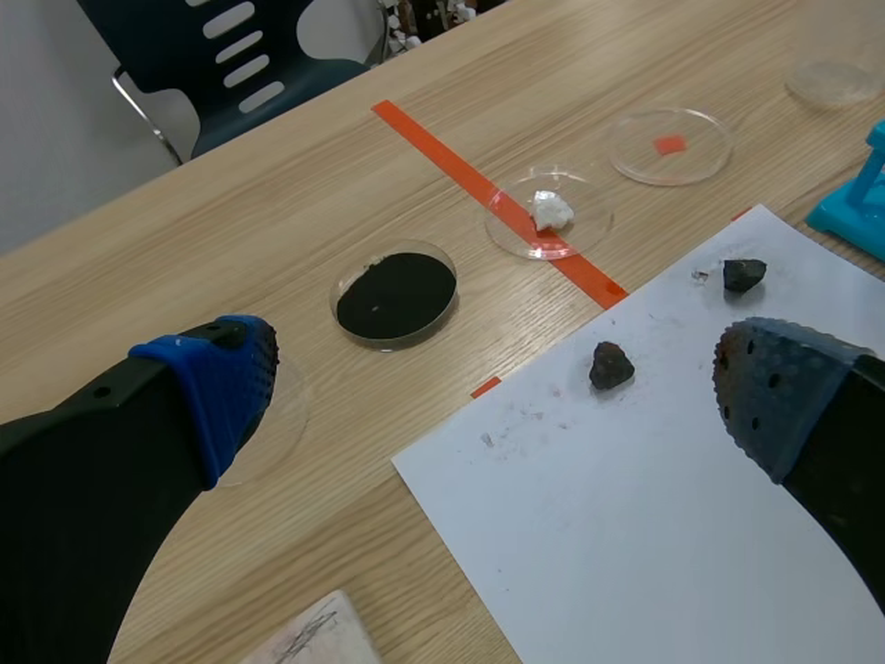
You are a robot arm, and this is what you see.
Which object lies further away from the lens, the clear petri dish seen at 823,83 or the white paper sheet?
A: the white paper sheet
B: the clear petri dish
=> B
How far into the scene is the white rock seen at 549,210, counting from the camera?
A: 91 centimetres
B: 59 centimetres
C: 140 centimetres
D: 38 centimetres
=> D
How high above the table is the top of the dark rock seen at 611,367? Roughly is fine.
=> 2 centimetres.
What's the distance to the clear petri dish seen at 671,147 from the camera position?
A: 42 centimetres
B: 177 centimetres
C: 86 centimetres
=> A
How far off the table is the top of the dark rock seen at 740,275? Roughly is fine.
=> 2 centimetres.
